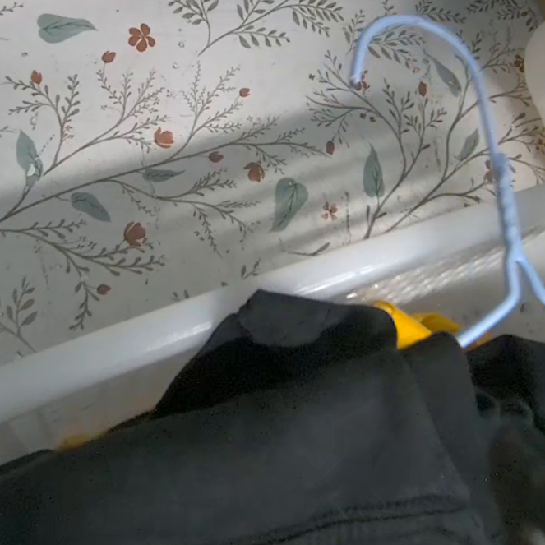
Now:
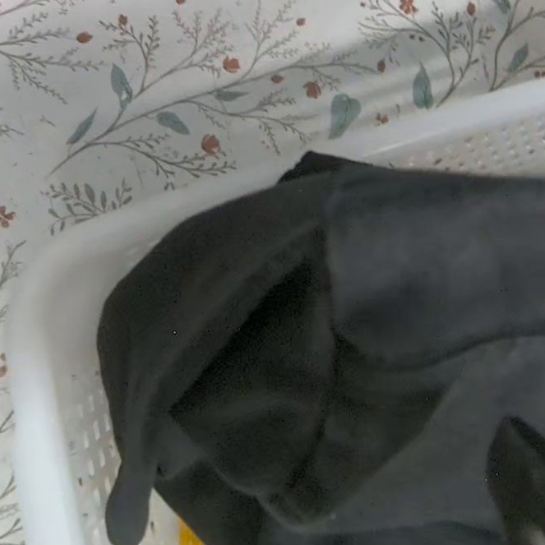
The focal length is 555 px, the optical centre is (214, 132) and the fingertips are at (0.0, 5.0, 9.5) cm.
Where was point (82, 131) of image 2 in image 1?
out of view
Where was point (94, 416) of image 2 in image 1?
out of view
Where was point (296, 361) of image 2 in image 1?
out of view
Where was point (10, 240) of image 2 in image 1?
out of view
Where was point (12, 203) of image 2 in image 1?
out of view
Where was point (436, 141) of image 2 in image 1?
[408, 266]
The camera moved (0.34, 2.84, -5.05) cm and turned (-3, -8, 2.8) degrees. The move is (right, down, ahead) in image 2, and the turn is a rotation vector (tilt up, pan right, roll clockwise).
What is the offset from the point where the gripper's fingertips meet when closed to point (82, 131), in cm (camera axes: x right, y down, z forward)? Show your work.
Same point in image 1: out of view, so can't triangulate
Estimated depth ≈ 33.8 cm
Right of the camera = (x - centre x) · depth / focal length = (82 - 214) · 33.8 / 555 = -8.0 cm
Down from the camera = (y - centre y) · depth / focal length = (131 - 132) · 33.8 / 555 = -0.1 cm
From the fingertips = (right, down, depth) - fingertips = (-8.0, -0.1, 33.8) - (0.0, 5.0, 9.5) = (-8.0, -5.1, 24.3) cm
Between the fingers? no
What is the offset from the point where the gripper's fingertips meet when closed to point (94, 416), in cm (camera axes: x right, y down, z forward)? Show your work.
Same point in image 1: out of view, so can't triangulate
Estimated depth ≈ 23.3 cm
Right of the camera ≈ -5.0 cm
Down from the camera ≈ 11.2 cm
From the fingertips = (right, down, depth) - fingertips = (-5.0, 11.2, 23.3) - (0.0, 5.0, 9.5) = (-5.0, 6.2, 13.8) cm
Between the fingers? no
